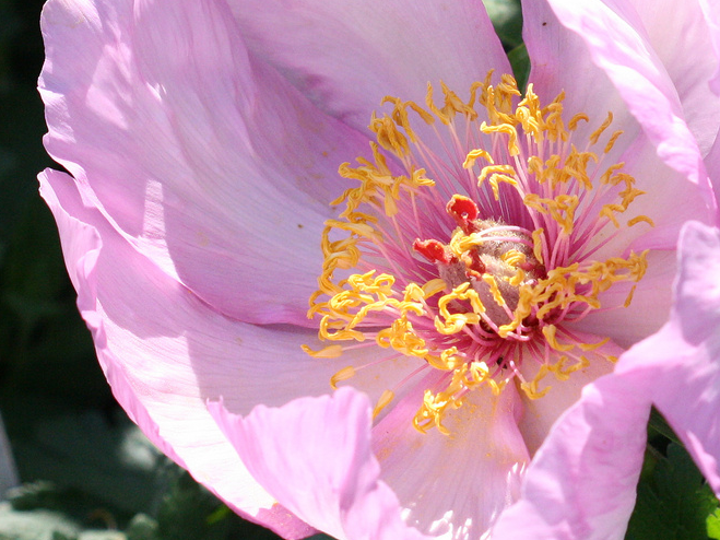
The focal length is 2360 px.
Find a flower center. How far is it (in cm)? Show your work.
Location: (475, 241)
Endpoints: (335, 385), (606, 117)
Size in the image = sqrt((606 - 335)^2 + (385 - 117)^2) = 381 px
Real size: about 5.2 cm
Depth = focal length * real size / size in the image = 2360 * 5.2 / 381 = 32.2 cm
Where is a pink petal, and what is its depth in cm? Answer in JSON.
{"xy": [186, 131], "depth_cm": 31.9}
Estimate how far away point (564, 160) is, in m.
0.323
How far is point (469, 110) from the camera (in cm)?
32.4
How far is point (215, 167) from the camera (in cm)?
32.3
